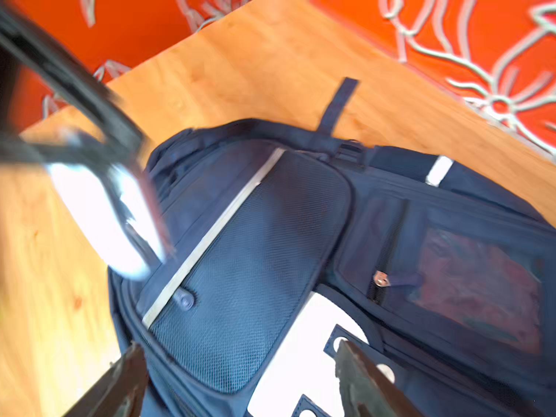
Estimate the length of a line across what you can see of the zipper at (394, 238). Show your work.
Physical size ≈ 11.0 cm
Edges: (374, 301), (407, 200)
Size in the image = sqrt((407 - 374)^2 + (301 - 200)^2) = 106 px
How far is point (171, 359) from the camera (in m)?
0.21
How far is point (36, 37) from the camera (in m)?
0.08
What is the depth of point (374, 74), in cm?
40.8
